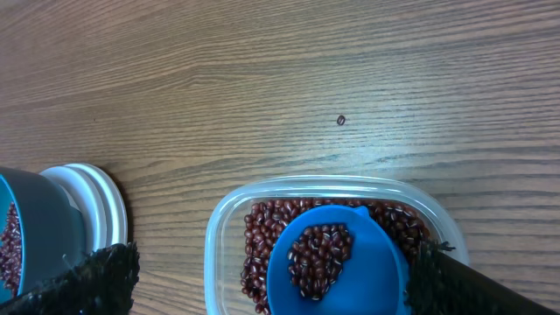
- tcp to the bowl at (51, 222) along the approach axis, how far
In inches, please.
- I'd say 5.0 in.
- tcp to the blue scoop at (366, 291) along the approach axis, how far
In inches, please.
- I'd say 2.6 in.
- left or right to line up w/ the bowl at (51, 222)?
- Left, I think.
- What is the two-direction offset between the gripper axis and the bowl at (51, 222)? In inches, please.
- Move 7.9 in left and 3.3 in down.
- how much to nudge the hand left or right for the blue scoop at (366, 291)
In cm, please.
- I'd say 6.0 cm right.
